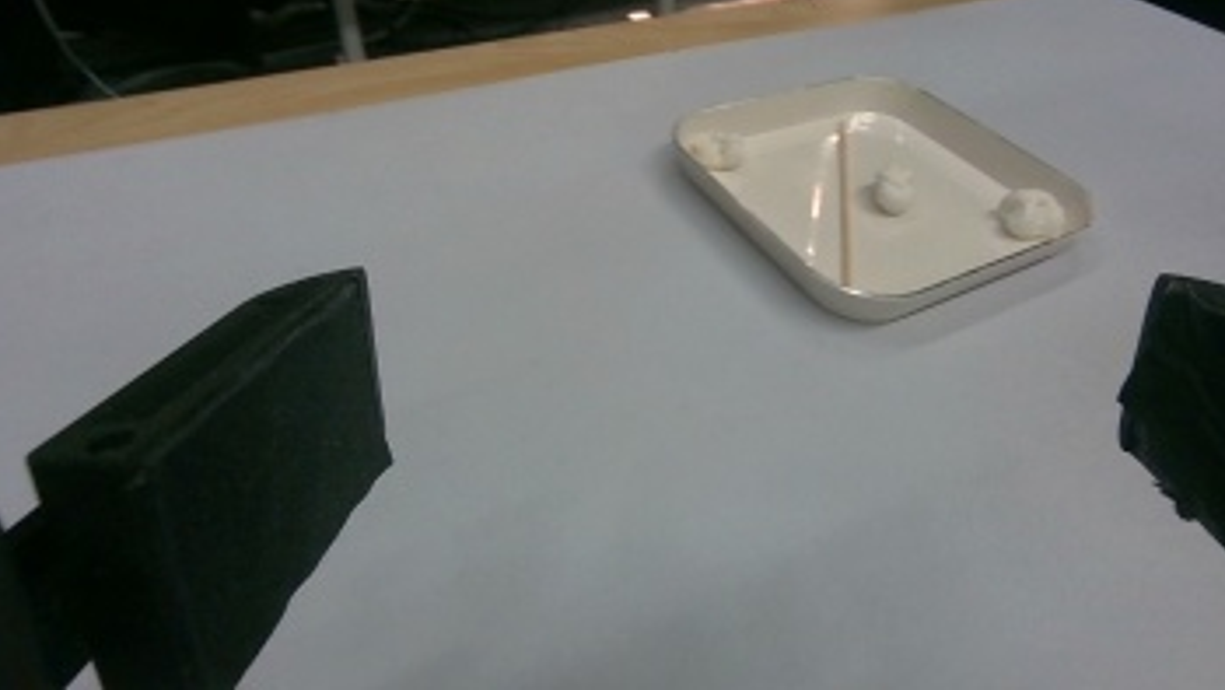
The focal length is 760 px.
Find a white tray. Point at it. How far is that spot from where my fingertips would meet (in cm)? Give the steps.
Where the fingertips would meet: at (743, 320), depth: about 11.4 cm
White tray: at (789, 155), depth: about 37.7 cm
Ahead = object depth - fingertip depth = 37.7 - 11.4 = 26.3 cm
Right of the fingertips: about 4.5 cm
Down from the fingertips: about -6.4 cm
Straight-line distance = sqrt(ahead^2 + right^2 + down^2) = sqrt(26.3^2 + 4.5^2 + (-6.4)^2) = 27.4 cm
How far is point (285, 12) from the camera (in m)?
1.682
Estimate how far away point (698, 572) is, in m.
0.207
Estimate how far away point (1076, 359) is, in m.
0.281
